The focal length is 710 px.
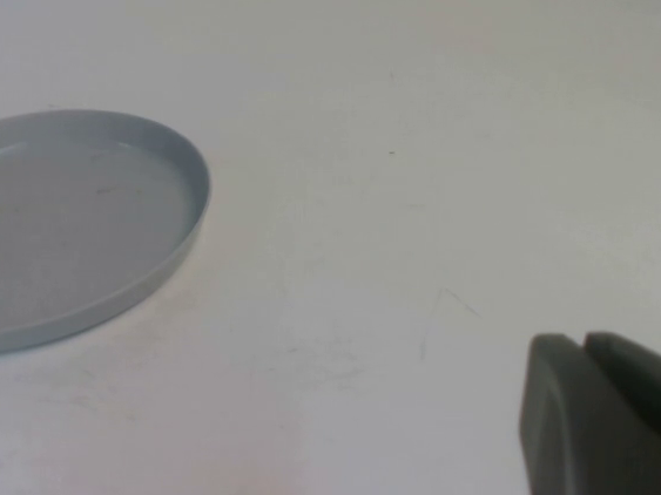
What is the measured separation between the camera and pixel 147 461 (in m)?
0.303

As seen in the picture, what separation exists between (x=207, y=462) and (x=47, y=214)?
21.6cm

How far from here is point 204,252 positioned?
41.0cm

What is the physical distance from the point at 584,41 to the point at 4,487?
21.74 inches

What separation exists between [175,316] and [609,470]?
1.030ft

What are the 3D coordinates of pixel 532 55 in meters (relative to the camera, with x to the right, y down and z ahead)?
(0.167, -0.159, 0.600)

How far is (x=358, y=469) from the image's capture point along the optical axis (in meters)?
0.300

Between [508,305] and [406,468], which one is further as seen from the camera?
[508,305]

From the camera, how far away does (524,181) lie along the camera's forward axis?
1.513 feet

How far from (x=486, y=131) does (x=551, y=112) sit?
57mm

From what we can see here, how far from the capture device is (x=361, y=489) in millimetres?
293

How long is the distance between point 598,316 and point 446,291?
7.6 cm

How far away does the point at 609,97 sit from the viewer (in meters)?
0.542

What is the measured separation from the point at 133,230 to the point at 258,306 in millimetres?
103

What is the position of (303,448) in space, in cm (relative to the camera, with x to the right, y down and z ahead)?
(-1.2, 8.7, 30.8)

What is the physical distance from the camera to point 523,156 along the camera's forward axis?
0.483 m

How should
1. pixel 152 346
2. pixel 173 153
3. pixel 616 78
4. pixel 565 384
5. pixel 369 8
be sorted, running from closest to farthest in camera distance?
1. pixel 565 384
2. pixel 152 346
3. pixel 173 153
4. pixel 616 78
5. pixel 369 8

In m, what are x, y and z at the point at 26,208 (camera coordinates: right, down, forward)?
(-0.191, -0.025, 0.445)

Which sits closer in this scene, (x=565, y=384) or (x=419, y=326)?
(x=565, y=384)

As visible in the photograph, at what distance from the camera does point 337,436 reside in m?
0.312

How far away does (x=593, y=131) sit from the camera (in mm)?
506

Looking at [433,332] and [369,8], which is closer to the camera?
[433,332]

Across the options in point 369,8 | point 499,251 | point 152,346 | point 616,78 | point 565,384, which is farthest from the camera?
point 369,8
